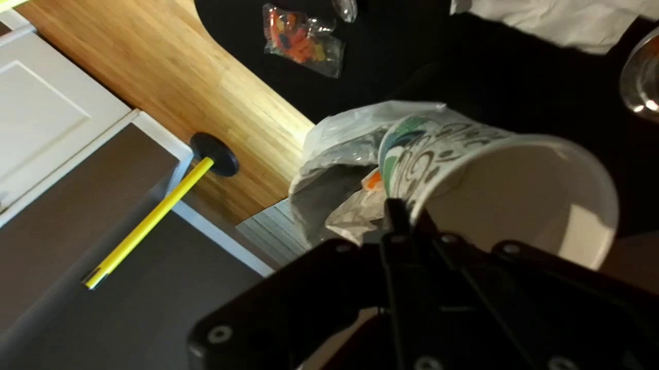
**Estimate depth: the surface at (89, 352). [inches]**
The depth is 103.0 inches.

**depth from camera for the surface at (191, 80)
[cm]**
About 216.2 centimetres from the camera.

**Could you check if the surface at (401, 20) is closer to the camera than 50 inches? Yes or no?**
yes

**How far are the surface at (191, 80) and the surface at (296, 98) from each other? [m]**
That's roughly 1.681 metres.

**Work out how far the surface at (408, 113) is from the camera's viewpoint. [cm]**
Depth: 37.2 centimetres.

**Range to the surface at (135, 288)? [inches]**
I'd say 114.1 inches.

